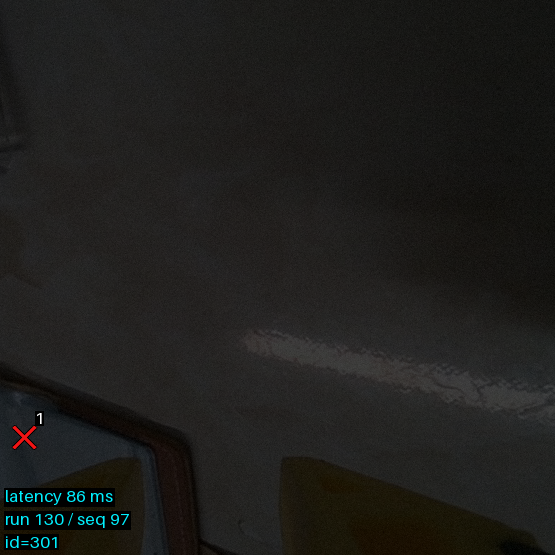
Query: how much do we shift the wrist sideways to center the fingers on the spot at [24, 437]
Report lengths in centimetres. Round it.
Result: 7 cm to the left
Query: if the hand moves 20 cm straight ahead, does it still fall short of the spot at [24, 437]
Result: no
